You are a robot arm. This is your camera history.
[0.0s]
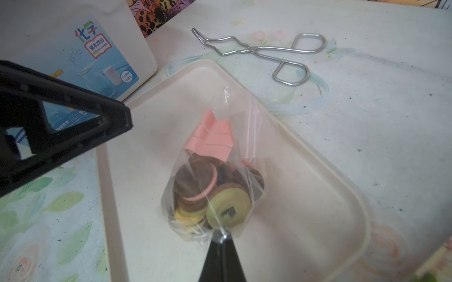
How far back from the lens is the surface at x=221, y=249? about 3.0 inches
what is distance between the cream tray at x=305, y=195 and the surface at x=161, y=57 about 13.8 inches
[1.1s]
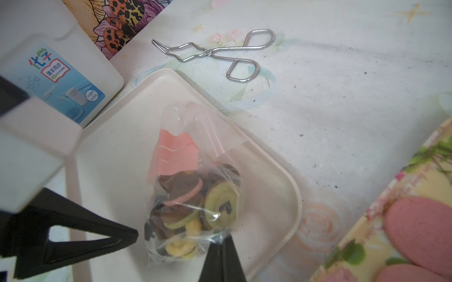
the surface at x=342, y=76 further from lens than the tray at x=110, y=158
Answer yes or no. no
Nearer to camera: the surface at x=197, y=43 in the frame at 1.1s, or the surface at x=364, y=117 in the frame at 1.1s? the surface at x=364, y=117 in the frame at 1.1s
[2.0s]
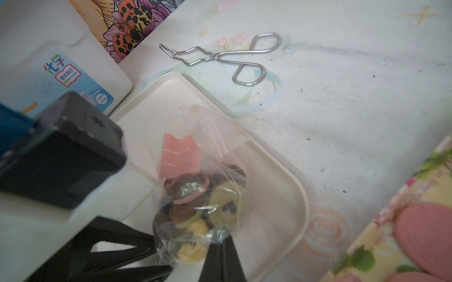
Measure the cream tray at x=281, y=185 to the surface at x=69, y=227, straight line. about 5.7 inches
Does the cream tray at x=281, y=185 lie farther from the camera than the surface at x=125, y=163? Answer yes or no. yes
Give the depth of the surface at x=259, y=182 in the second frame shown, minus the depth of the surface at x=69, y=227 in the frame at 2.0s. 3.2 inches
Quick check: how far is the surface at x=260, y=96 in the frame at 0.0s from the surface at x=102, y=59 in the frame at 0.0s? about 9.3 inches
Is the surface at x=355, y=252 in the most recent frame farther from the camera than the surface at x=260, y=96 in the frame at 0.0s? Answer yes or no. no
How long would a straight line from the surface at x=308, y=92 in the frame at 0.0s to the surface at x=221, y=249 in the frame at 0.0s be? about 8.0 inches
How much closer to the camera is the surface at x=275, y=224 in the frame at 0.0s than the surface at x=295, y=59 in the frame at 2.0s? 2.9 inches
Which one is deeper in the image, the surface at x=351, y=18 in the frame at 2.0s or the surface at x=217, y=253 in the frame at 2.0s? the surface at x=351, y=18 in the frame at 2.0s
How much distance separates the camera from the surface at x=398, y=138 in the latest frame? about 5.4 inches
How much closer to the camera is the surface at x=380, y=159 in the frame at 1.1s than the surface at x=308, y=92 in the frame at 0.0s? 2.8 inches
